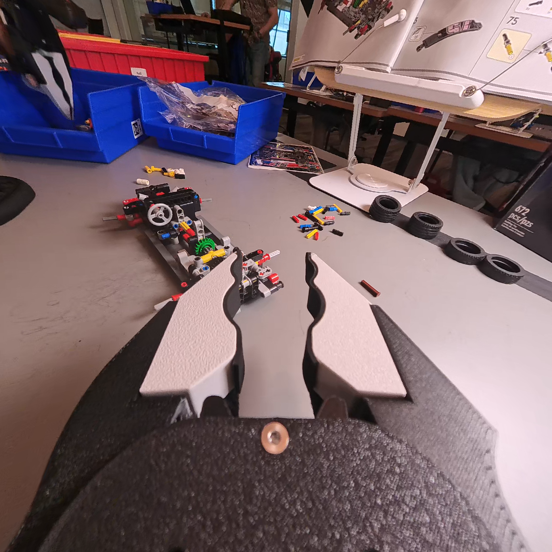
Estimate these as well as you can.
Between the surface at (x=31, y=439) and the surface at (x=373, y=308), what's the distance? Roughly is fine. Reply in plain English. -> Around 20 cm.
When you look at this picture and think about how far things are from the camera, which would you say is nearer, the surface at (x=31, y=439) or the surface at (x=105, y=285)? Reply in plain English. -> The surface at (x=31, y=439) sits closer.
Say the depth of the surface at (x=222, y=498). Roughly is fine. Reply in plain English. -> Looks like 4 cm.
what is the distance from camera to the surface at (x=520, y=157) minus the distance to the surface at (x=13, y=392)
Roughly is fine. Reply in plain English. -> Something like 99 cm.
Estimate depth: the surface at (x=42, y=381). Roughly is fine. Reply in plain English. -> Close to 16 cm.
